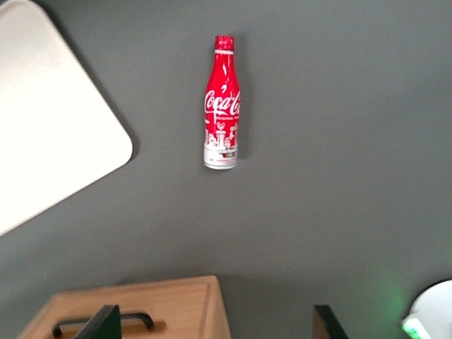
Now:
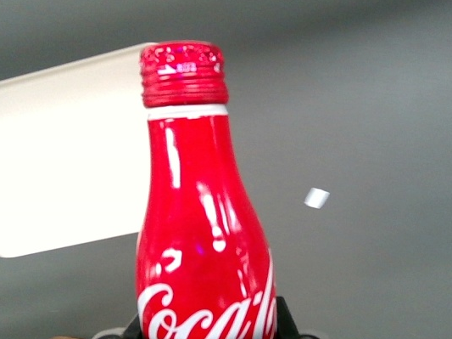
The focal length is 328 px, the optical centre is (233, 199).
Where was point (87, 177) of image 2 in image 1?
[22, 148]
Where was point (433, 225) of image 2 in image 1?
[358, 98]
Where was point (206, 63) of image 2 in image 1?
moved
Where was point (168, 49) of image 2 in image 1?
moved
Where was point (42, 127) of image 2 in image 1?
out of view
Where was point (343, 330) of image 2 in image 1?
[300, 220]
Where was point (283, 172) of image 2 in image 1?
[196, 88]
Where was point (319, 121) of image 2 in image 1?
[213, 24]
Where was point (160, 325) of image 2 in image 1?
moved
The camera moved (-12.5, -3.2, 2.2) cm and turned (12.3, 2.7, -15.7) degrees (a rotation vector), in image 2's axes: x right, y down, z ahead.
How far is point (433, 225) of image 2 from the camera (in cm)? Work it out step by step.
In image 1: (358, 98)
Lens distortion: small
Without the rotation = (358, 98) rotated by (-12.3, -2.7, 15.7) degrees = (349, 205)
Parallax in x = 349 − 433 = -84 px
Pixels from centre = 349 − 233 = 116 px
Depth = (focal length × move right − pixels from centre × move ahead) ÷ parallax = (328 × (-12.5) − 116 × 2.2) ÷ (-84) = (-4100 − 255.2) ÷ (-84) = -4355.2 ÷ (-84) = 51.8 cm
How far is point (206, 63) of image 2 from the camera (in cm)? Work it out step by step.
In image 1: it moved, so can't triangulate
Estimated depth ≈ 9.4 cm
